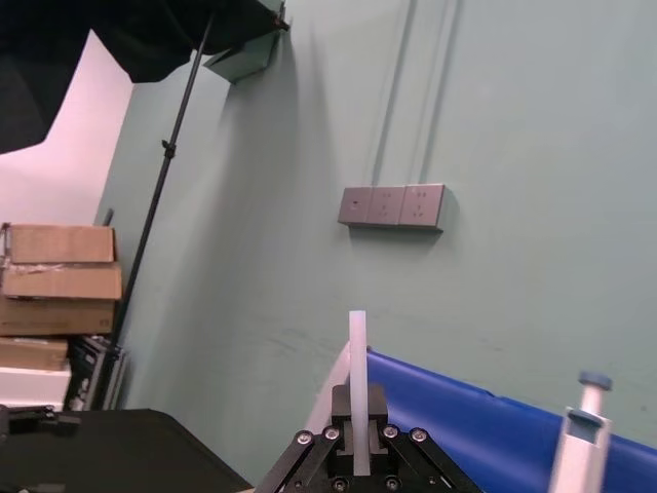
### How far is pixel (539, 102) located from pixel (215, 229) in m? Return JSON.
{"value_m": 1.032}

### Let me know the depth of pixel (156, 53). (in m) Return JSON.
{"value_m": 1.131}

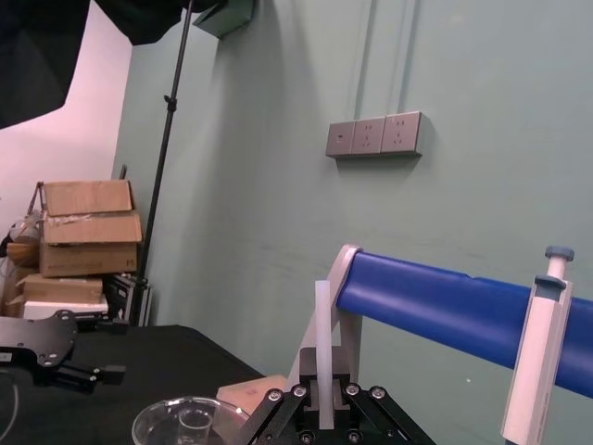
### How far is pixel (236, 324) located from pixel (343, 395) in m? Return JSON.
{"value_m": 1.128}

### Let me know the depth of pixel (236, 324). (in m) Return JSON.
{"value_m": 1.219}

